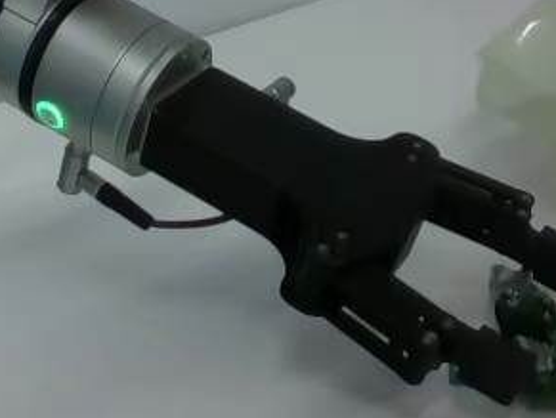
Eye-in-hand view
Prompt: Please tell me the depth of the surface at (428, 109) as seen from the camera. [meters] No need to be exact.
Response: About 0.65 m.

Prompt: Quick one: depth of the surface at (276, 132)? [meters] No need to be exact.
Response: Its depth is about 0.39 m.

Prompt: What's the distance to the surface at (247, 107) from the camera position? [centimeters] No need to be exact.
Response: I'd say 40 cm.

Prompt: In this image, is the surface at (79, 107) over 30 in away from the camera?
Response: no

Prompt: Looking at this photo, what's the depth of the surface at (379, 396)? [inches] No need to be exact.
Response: 16 in, roughly.

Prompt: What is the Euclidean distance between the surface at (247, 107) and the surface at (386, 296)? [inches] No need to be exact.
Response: Estimated: 3 in.

